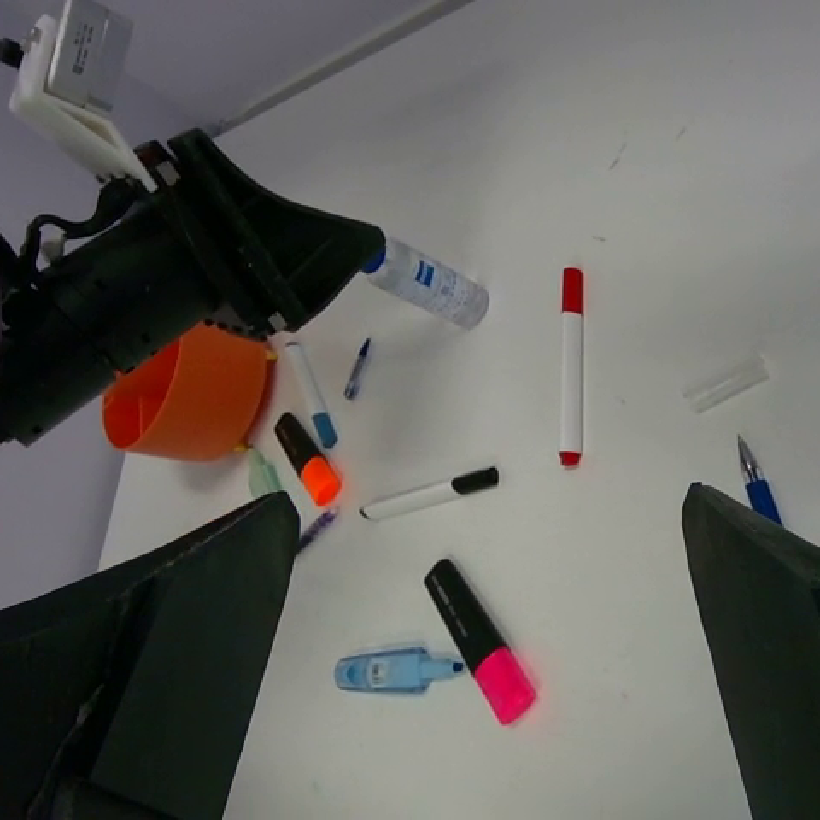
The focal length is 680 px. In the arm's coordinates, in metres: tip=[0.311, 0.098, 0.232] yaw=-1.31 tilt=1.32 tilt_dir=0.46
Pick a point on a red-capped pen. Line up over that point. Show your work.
Red-capped pen: at (569, 363)
Where the gripper would land: (797, 589)
Gap right in the image: about -0.106 m
Gap up in the image: about 0.141 m
Image right, in the arm's axes = (cos(yaw), sin(yaw)) = (cos(-1.31), sin(-1.31)) = (0.258, -0.966)
Image up, in the arm's axes = (-sin(yaw), cos(yaw)) = (0.966, 0.258)
Move = gap right * image right + gap up * image up = -0.106 * (0.258, -0.966) + 0.141 * (0.966, 0.258) = (0.109, 0.139) m
New position = tip + move = (0.311, 0.098) + (0.109, 0.139) = (0.420, 0.237) m
Distance to move = sqrt(0.109^2 + 0.139^2) = 0.177 m
Already lined up (within 0.02 m)? 0.177 >= 0.02, so no
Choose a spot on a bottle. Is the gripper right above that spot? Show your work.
Bottle: at (433, 286)
Where the gripper would land: (797, 589)
Gap right in the image: about -0.172 m
Gap up in the image: about 0.197 m
Image right, in the arm's axes = (cos(yaw), sin(yaw)) = (cos(-1.31), sin(-1.31)) = (0.258, -0.966)
Image up, in the arm's axes = (-sin(yaw), cos(yaw)) = (0.966, 0.258)
Move = gap right * image right + gap up * image up = -0.172 * (0.258, -0.966) + 0.197 * (0.966, 0.258) = (0.146, 0.217) m
New position = tip + move = (0.311, 0.098) + (0.146, 0.217) = (0.457, 0.315) m
Distance to move = sqrt(0.146^2 + 0.217^2) = 0.262 m
Lined up (within 0.02 m)? 0.262 >= 0.02, so no
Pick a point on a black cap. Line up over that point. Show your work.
Black cap: at (475, 482)
Where the gripper would land: (797, 589)
Gap right in the image: about -0.180 m
Gap up in the image: about 0.082 m
Image right, in the arm's axes = (cos(yaw), sin(yaw)) = (cos(-1.31), sin(-1.31)) = (0.258, -0.966)
Image up, in the arm's axes = (-sin(yaw), cos(yaw)) = (0.966, 0.258)
Move = gap right * image right + gap up * image up = -0.180 * (0.258, -0.966) + 0.082 * (0.966, 0.258) = (0.033, 0.195) m
New position = tip + move = (0.311, 0.098) + (0.033, 0.195) = (0.344, 0.293) m
Distance to move = sqrt(0.033^2 + 0.195^2) = 0.198 m
Already lined up (within 0.02 m)? 0.198 >= 0.02, so no
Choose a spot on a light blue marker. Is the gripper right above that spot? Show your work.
Light blue marker: at (390, 670)
Where the gripper would land: (797, 589)
Gap right in the image: about -0.254 m
Gap up in the image: about -0.028 m
Image right, in the arm's axes = (cos(yaw), sin(yaw)) = (cos(-1.31), sin(-1.31)) = (0.258, -0.966)
Image up, in the arm's axes = (-sin(yaw), cos(yaw)) = (0.966, 0.258)
Move = gap right * image right + gap up * image up = -0.254 * (0.258, -0.966) + (-0.028) * (0.966, 0.258) = (-0.093, 0.238) m
New position = tip + move = (0.311, 0.098) + (-0.093, 0.238) = (0.218, 0.336) m
Distance to move = sqrt((-0.093)^2 + 0.238^2) = 0.256 m
Lined up (within 0.02 m)? 0.256 >= 0.02, so no
